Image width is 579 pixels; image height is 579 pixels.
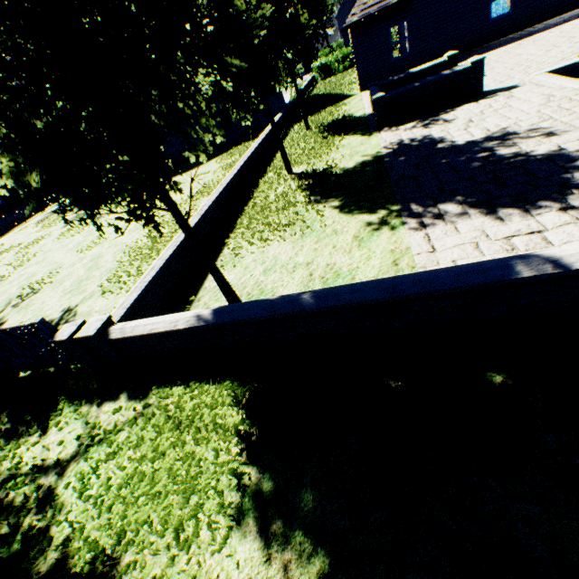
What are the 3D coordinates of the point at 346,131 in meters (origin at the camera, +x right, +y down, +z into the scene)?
(2.45, -6.85, 12.55)

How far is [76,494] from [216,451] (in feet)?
6.56

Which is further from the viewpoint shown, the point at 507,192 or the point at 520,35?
the point at 520,35

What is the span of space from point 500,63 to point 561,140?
9.47 m

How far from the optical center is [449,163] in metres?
6.96

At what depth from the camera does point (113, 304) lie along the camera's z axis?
24.7ft

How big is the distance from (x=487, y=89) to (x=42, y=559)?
15668 millimetres

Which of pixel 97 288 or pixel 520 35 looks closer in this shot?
pixel 97 288

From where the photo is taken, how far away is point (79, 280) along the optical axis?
390 inches

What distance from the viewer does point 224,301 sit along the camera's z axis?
582 centimetres

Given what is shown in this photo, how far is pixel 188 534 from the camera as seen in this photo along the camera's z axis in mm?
2865

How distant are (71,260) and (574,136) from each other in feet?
54.0

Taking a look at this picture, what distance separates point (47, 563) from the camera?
124 inches

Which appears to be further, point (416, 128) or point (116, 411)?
point (416, 128)

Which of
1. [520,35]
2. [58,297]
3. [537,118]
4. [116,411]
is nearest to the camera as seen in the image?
[116,411]

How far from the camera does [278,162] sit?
1245 centimetres

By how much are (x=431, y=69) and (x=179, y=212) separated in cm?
1363

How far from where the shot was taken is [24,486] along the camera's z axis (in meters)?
4.04

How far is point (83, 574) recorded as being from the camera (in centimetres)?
295

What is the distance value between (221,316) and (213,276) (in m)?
1.12

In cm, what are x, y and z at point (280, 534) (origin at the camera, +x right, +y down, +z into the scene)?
(-9, 222, 263)

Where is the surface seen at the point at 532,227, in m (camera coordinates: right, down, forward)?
(3.70, -0.94, 4.41)

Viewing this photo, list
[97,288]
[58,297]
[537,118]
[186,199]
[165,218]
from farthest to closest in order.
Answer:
[186,199] > [165,218] > [58,297] > [97,288] > [537,118]
